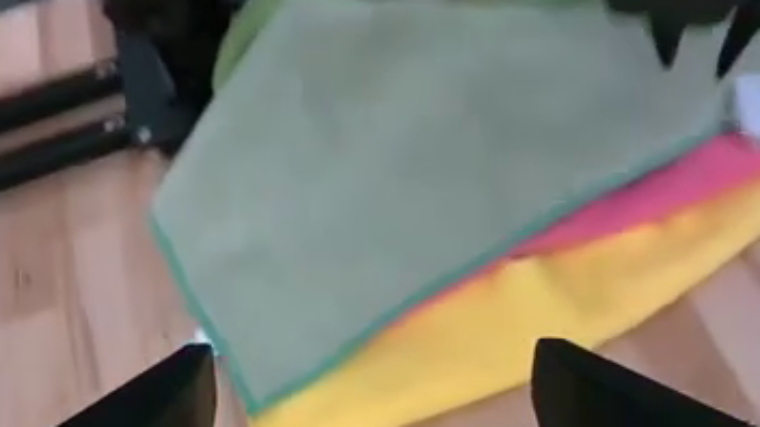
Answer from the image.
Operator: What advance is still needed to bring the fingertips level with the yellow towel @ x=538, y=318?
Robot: roughly 23 centimeters
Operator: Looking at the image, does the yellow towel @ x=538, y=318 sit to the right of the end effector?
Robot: yes
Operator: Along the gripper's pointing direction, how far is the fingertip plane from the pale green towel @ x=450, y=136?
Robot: roughly 30 centimeters
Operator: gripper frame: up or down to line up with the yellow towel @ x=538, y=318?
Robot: down
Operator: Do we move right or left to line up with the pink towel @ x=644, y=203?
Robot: right
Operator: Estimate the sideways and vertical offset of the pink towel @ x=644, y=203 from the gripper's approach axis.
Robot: 18 centimeters right, 5 centimeters down
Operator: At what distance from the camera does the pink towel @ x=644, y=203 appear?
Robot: roughly 38 centimeters
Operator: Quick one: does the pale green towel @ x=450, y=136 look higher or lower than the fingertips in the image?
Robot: higher
